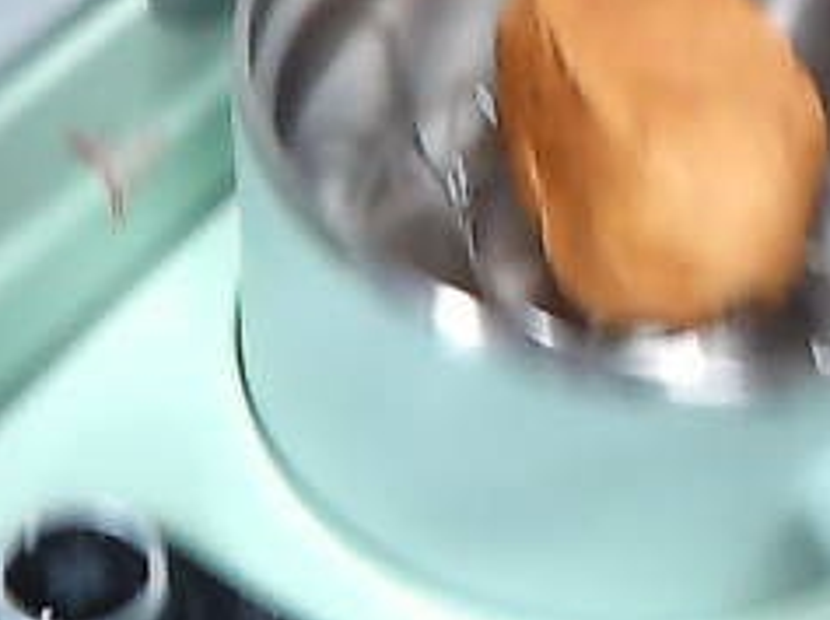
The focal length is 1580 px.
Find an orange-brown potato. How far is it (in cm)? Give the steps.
Position in the image: (663, 127)
Edge pixels: (508, 157), (805, 76)
Apparent span = sqrt((805 - 508)**2 + (157 - 76)**2) = 308 px
Physical span ~ 6.0 cm
Distance = focal length * physical span / apparent span = 1580 * 6.0 / 308 = 30.8 cm
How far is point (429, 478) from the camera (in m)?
0.282
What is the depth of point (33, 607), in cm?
28.5
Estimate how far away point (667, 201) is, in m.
0.283
